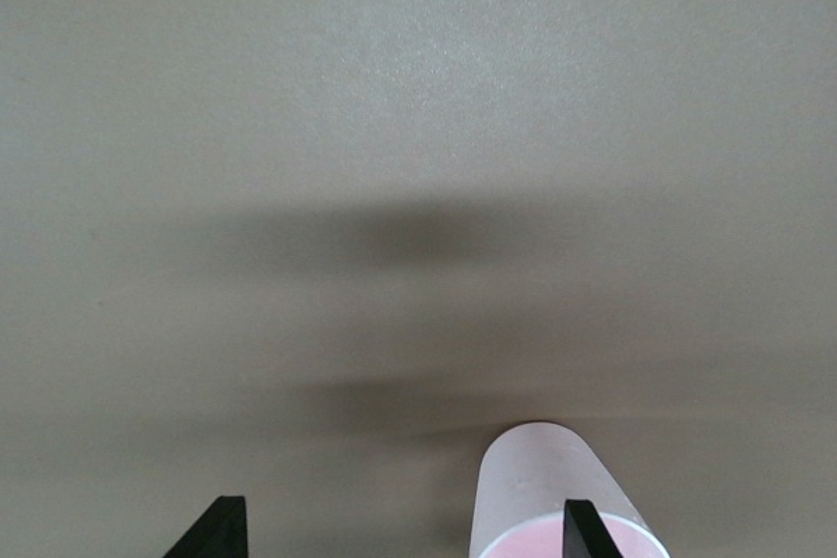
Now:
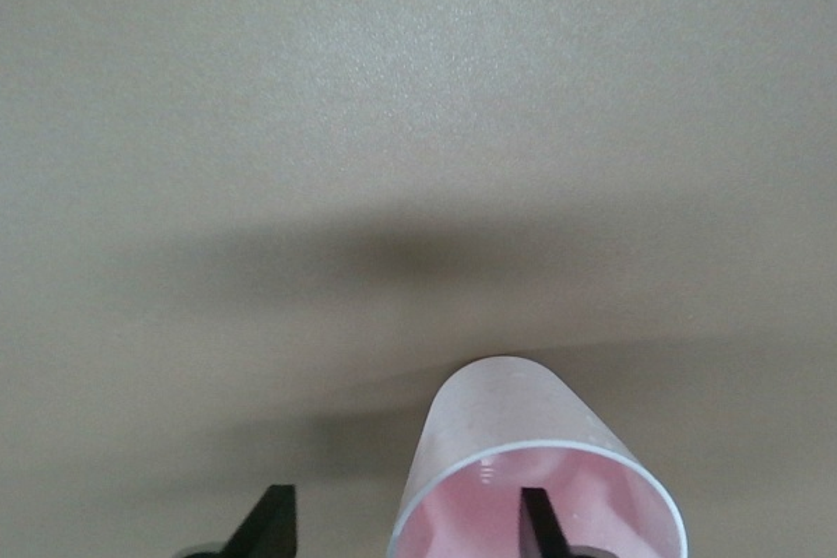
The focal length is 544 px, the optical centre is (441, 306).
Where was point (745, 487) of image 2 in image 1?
[723, 535]
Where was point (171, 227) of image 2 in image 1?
[300, 303]
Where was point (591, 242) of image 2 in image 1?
[623, 342]
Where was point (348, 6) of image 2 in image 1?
[459, 156]
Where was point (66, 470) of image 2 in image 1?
[189, 478]
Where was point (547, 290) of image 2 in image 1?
[584, 374]
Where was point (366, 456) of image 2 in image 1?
[428, 487]
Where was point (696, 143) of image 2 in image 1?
[711, 276]
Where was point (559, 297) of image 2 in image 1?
[593, 380]
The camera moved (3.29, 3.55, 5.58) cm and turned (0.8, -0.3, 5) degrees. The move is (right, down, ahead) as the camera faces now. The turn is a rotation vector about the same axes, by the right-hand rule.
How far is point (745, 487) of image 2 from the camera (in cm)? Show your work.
Match in image 1: (723, 535)
Lens distortion: small
With the camera's turn undone = (723, 535) rotated by (-0.8, 0.3, -5) degrees = (748, 519)
Parallax in y = 519 - 487 = 32 px
Pixels from centre = 519 - 306 = 213 px
Depth = (focal length × move down - pixels from centre × move ahead) / parallax = (544 × 3.55 - 213 × 5.58) / 32 = (1931.2 - 1188.54) / 32 = 742.66 / 32 = 23.2 cm
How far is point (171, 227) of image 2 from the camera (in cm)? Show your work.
Match in image 1: (300, 303)
Lens distortion: small
With the camera's turn undone = (300, 303) rotated by (-0.8, 0.3, -5) degrees = (304, 323)
Parallax in x = 304 - 171 = 133 px
Pixels from centre = 304 - 441 = -137 px
Depth = (focal length × move right - pixels from centre × move ahead) / parallax = (544 × 3.29 - (-137) × 5.58) / 133 = (1789.76 - (-764.46)) / 133 = 2554.22 / 133 = 19.2 cm
